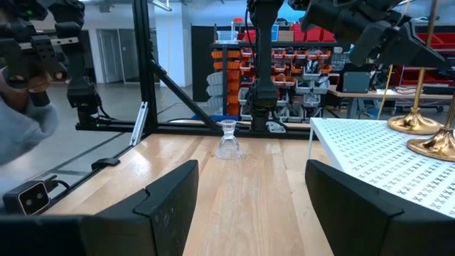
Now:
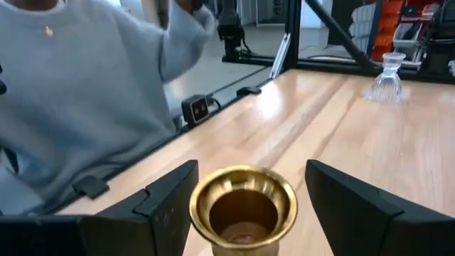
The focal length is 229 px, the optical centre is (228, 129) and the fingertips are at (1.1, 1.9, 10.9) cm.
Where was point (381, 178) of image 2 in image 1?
[227, 232]
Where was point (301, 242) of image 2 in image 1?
out of view
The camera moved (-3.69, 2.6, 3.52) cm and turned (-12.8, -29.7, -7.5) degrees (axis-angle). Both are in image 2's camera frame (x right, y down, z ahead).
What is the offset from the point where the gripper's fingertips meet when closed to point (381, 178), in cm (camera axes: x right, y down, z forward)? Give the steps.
Match in image 1: (227, 232)
Lens distortion: small
With the camera's turn undone = (227, 232) rotated by (12.8, 29.7, 7.5) degrees = (340, 190)
Disparity in x = 340 - 381 = -41 px
Pixels from centre = 340 - 228 = 112 px
Depth = (focal length × move right - pixels from centre × move ahead) / disparity = (229 × (-3.69) - 112 × 3.52) / (-41) = (-845.01 - 394.24) / (-41) = -1239.25 / (-41) = 30.2 cm
Right of the camera ≈ 20.4 cm
Down from the camera ≈ 6.5 cm
Offset = (right, down, depth) - fingertips = (20.4, 6.5, 30.2) - (1.1, 1.9, 10.9) = (19.3, 4.6, 19.3) cm
Between the fingers? no
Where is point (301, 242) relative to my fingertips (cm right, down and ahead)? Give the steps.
Match in image 1: out of view, so can't triangulate
Depth by eye ≈ 22.8 cm
Right of the camera = (x - centre x) × depth / focal length = (301 - 228) × 22.8 / 229 = 7.3 cm
Down from the camera = (y - centre y) × depth / focal length = (242 - 129) × 22.8 / 229 = 11.3 cm
Offset = (right, down, depth) - fingertips = (7.3, 11.3, 22.8) - (1.1, 1.9, 10.9) = (6.2, 9.4, 11.9) cm
Between the fingers? no
